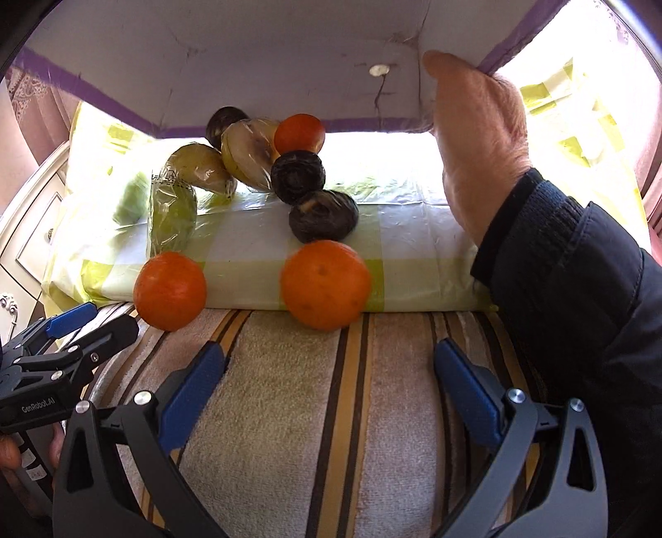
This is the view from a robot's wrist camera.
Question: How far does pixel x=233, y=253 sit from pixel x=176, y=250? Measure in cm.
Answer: 4.6

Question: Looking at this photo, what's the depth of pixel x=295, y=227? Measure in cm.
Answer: 14.8

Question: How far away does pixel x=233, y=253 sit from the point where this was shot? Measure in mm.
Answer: 159

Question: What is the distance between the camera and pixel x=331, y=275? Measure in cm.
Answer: 10.7

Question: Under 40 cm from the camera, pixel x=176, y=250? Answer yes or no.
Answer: yes

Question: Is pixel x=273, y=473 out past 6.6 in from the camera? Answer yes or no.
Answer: no

